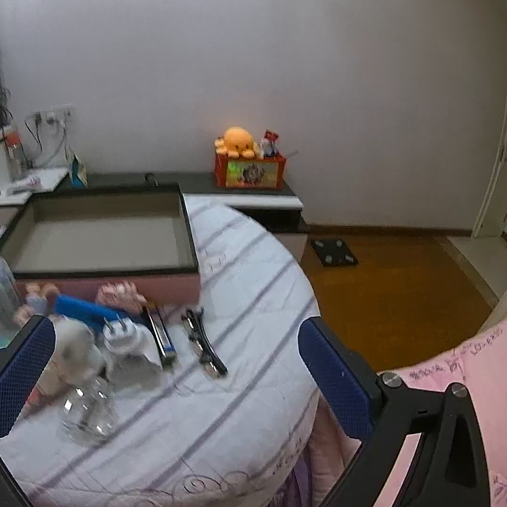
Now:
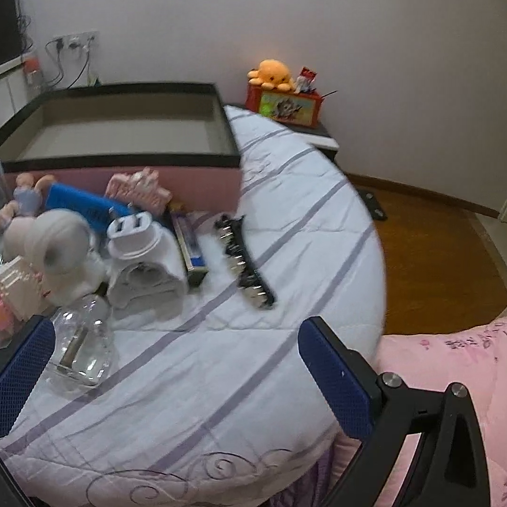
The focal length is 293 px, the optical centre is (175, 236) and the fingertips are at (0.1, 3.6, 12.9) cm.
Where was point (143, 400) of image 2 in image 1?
[138, 444]
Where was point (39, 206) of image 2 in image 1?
[47, 309]
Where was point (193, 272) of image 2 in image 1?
[166, 357]
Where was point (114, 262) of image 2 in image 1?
[110, 354]
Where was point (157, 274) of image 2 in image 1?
[141, 360]
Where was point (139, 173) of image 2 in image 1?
[121, 285]
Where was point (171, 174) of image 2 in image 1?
[145, 282]
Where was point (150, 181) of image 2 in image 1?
[131, 292]
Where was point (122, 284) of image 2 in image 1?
[116, 367]
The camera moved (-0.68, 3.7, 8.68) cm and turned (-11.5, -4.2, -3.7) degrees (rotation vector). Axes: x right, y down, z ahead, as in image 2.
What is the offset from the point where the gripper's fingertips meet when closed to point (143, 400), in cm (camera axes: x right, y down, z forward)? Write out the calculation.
In image 1: (138, 444)
Lens distortion: too large to triangulate
Depth by eye ≈ 15.2 cm
Right of the camera ≈ -1.9 cm
Down from the camera ≈ 9.6 cm
From the fingertips = (right, down, depth) − fingertips = (-1.9, 9.6, 15.2) − (0.1, 3.6, 12.9) = (-2.0, 6.0, 2.3) cm
Between the fingers? no
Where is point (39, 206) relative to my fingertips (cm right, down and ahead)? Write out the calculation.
In image 1: (47, 309)
Lens distortion: too large to triangulate
Depth by eye ≈ 24.1 cm
Right of the camera ≈ -12.1 cm
Down from the camera ≈ -2.7 cm
From the fingertips = (right, down, depth) − fingertips = (-12.1, -2.7, 24.1) − (0.1, 3.6, 12.9) = (-12.2, -6.3, 11.2) cm
Between the fingers? no
